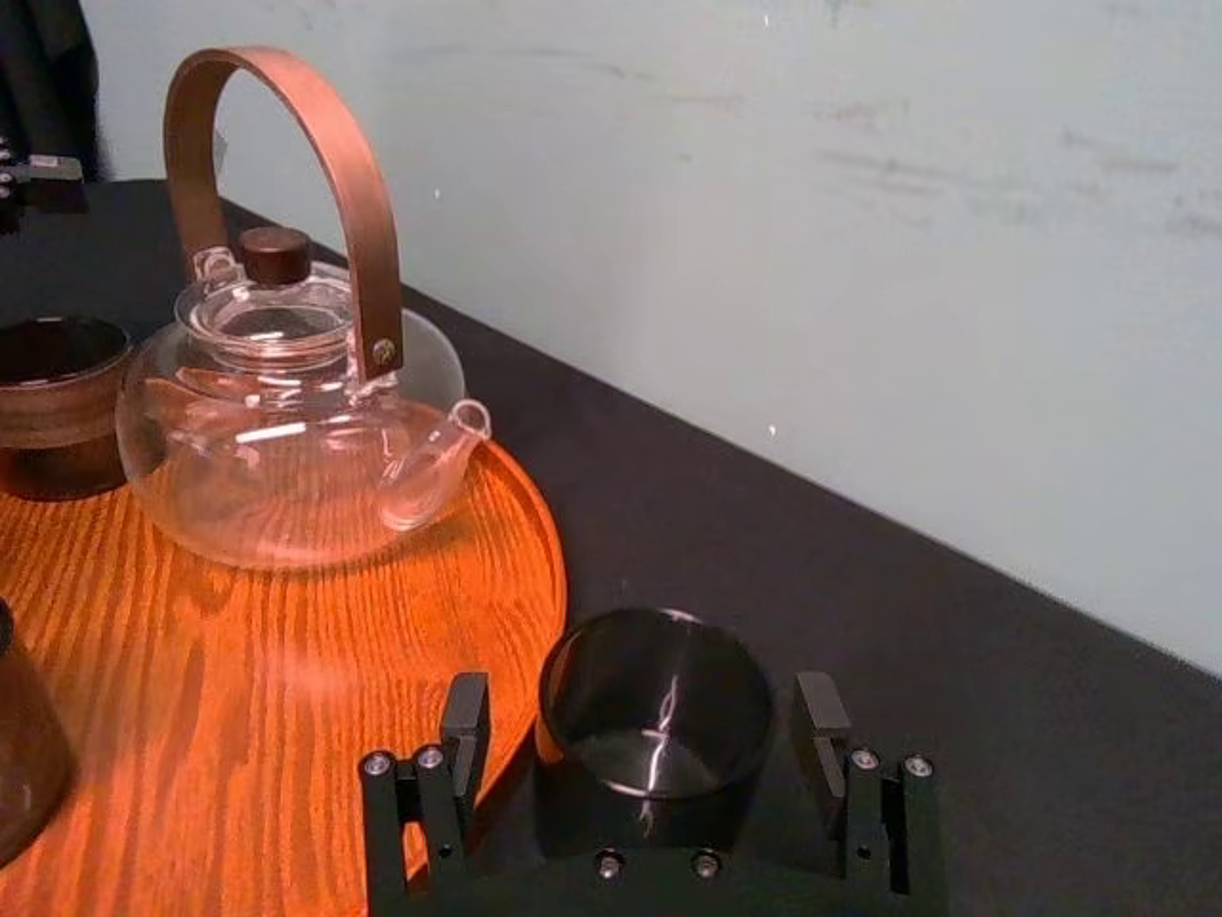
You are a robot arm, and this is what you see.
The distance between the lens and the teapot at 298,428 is 27.9 centimeters.
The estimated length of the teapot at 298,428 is 18.6 centimeters.
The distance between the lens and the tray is 25.8 centimeters.
